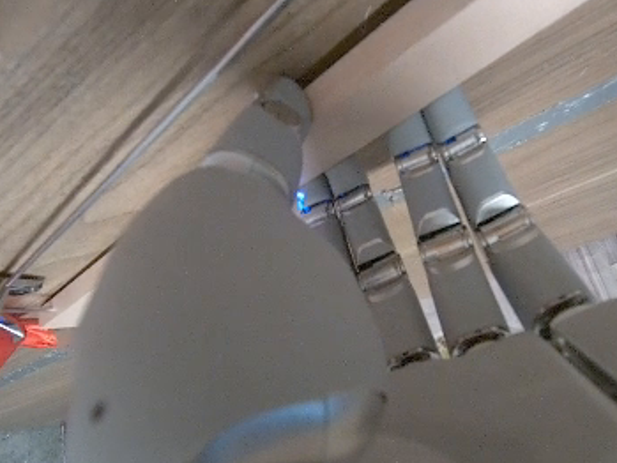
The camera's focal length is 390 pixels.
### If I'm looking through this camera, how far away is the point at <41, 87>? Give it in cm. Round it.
around 12 cm

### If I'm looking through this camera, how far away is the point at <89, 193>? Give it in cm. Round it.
around 16 cm

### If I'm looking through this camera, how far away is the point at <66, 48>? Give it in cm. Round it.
around 11 cm

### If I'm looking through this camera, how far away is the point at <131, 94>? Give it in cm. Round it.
around 12 cm

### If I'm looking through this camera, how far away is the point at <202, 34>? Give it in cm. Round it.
around 11 cm

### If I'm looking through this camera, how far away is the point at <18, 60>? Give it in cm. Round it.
around 11 cm

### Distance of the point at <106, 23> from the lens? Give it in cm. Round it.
around 10 cm

